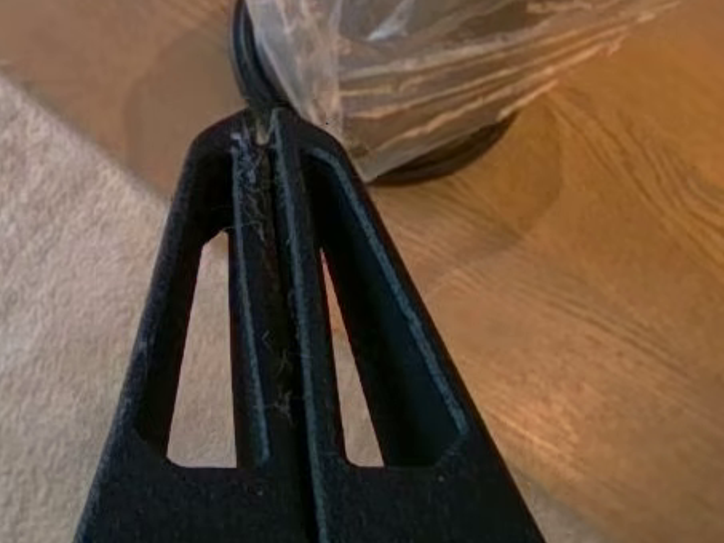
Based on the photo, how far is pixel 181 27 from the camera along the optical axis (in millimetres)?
813

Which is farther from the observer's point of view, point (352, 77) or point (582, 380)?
point (582, 380)

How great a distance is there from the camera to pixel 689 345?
810mm

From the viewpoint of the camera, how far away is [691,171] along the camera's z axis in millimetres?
848

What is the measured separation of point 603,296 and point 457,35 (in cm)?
33.5

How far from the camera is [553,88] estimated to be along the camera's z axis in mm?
851

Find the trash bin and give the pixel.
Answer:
(477, 29)

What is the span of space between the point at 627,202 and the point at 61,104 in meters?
0.437

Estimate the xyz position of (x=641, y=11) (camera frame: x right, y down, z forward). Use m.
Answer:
(0.138, -0.131, 0.552)

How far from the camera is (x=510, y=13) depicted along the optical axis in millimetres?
524

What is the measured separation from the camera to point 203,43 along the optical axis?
0.812 metres

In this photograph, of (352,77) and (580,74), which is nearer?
(352,77)

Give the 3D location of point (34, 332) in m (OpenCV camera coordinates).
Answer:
(-0.235, 0.046, 0.726)

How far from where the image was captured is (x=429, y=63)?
0.534m

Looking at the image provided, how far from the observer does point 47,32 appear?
0.794 metres

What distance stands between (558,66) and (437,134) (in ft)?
0.230

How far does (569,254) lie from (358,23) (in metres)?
0.350
